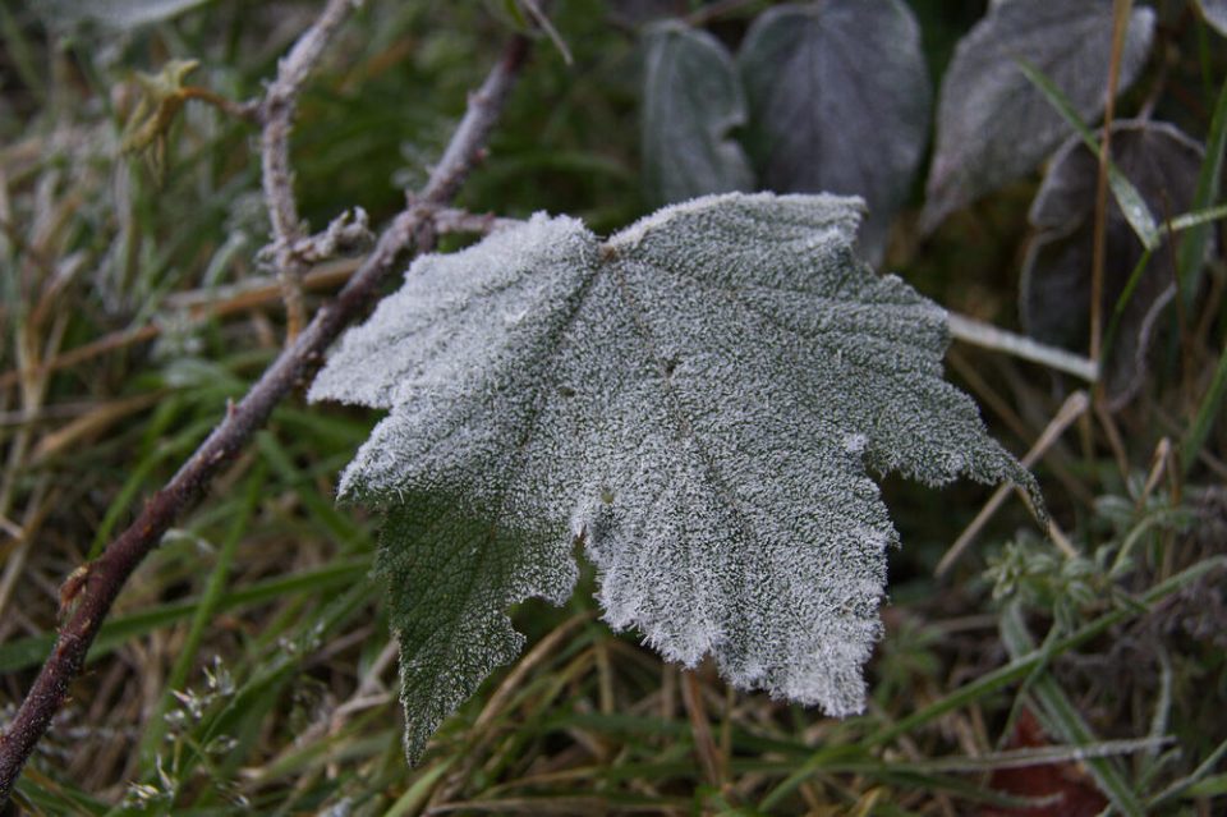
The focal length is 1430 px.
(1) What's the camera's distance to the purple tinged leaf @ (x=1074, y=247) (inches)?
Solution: The camera is 9.1 in from the purple tinged leaf @ (x=1074, y=247).
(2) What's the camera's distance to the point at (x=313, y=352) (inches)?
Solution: The camera is 7.6 in from the point at (x=313, y=352).
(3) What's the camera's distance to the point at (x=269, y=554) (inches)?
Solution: The camera is 10.0 in from the point at (x=269, y=554).
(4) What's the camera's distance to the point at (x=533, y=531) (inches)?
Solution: The camera is 6.7 in from the point at (x=533, y=531).
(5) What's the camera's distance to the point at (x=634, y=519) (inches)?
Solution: The camera is 6.6 in from the point at (x=634, y=519).
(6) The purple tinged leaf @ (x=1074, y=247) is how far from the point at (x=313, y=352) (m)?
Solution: ~0.122 m
